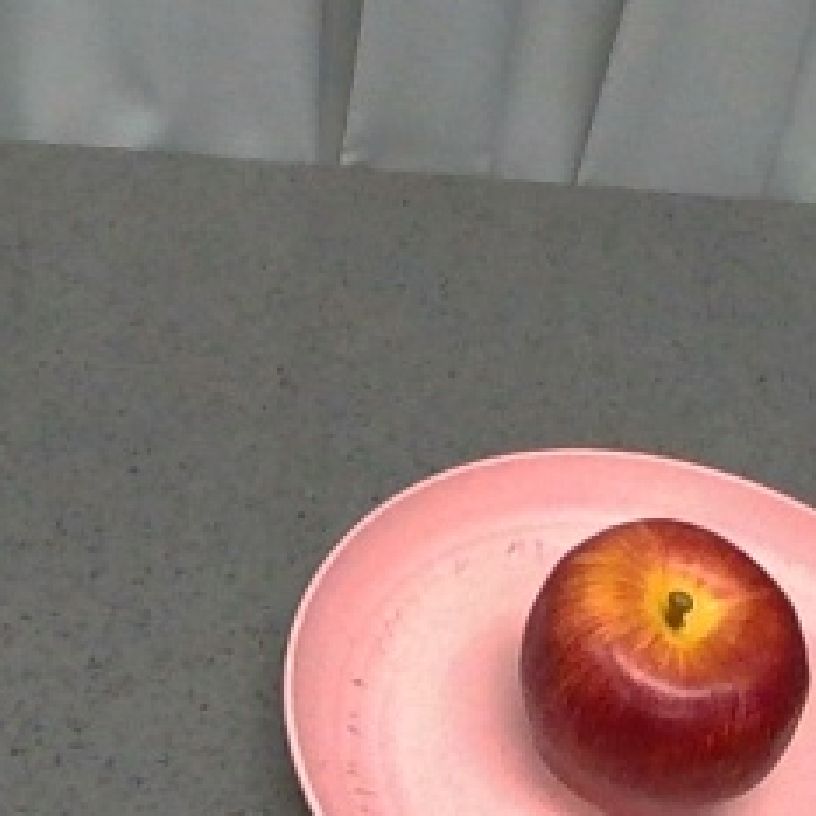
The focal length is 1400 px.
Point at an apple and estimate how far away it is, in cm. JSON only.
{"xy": [660, 663], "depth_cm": 37.6}
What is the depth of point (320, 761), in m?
0.403
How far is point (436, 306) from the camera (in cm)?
64.3
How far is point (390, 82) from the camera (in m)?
0.722
